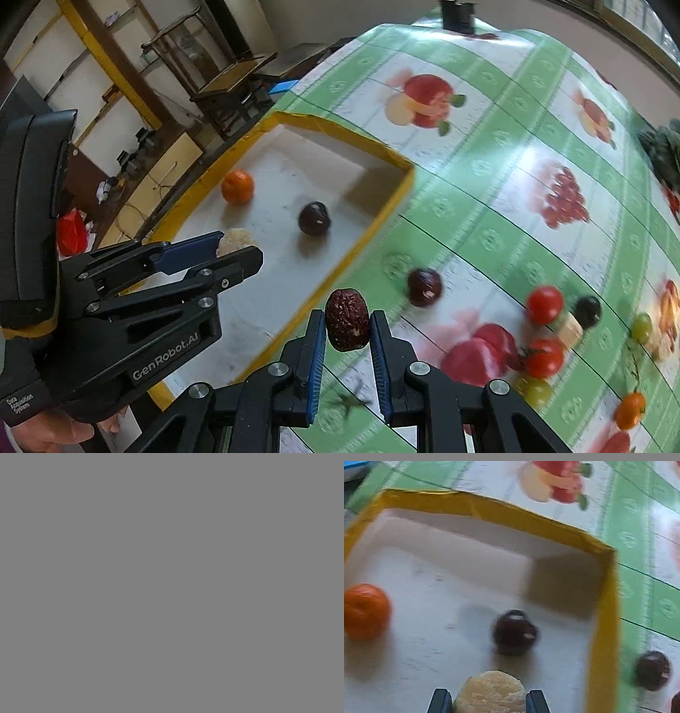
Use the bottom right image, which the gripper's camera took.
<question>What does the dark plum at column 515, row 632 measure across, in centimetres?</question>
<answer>around 2.8 centimetres</answer>
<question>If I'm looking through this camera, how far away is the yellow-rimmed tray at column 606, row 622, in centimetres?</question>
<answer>around 18.2 centimetres</answer>
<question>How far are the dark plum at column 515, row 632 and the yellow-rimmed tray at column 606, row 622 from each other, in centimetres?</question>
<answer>around 6.0 centimetres</answer>
